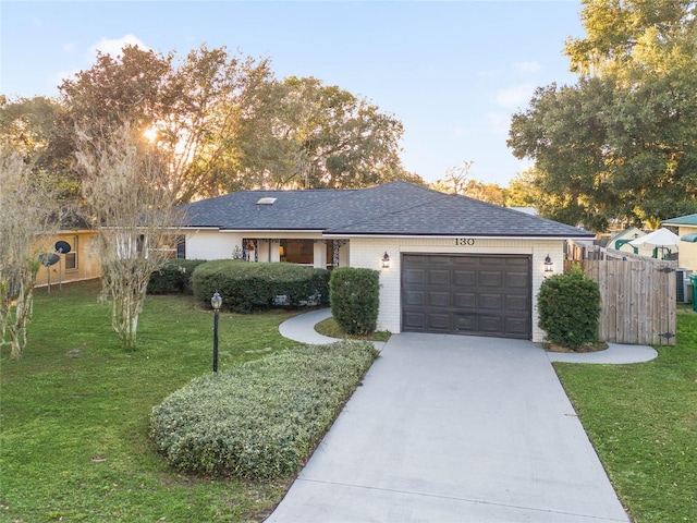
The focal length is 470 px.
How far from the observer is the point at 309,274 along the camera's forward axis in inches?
576

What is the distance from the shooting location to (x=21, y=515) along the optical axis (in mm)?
3832

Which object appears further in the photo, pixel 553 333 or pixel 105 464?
pixel 553 333

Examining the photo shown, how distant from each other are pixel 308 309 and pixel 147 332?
5.06m

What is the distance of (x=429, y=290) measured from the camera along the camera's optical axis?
1116 centimetres

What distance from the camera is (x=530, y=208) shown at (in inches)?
1246

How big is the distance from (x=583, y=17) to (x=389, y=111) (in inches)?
596

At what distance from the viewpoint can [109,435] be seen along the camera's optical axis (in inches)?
214

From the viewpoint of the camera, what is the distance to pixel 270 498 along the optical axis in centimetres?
421

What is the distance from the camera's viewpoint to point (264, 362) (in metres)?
7.62

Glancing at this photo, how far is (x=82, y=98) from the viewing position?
20.0m

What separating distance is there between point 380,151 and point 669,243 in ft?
83.1

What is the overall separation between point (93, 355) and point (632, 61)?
26.8m

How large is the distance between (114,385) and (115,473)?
2997 millimetres

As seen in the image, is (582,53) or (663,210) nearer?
(663,210)

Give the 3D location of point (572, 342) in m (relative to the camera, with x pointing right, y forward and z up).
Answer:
(4.58, 9.55, -1.66)

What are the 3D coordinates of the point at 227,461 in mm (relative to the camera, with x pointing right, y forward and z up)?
(-1188, 4562, -1955)

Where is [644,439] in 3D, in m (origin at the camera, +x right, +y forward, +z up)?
(3.43, 5.41, -2.06)

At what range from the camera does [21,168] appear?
9195 mm

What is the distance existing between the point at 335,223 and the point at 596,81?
14798 millimetres

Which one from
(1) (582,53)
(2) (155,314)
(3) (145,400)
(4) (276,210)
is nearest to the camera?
(3) (145,400)

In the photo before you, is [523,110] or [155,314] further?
[523,110]

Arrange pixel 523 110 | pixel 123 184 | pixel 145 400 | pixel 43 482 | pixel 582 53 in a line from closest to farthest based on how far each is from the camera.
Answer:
pixel 43 482
pixel 145 400
pixel 123 184
pixel 523 110
pixel 582 53
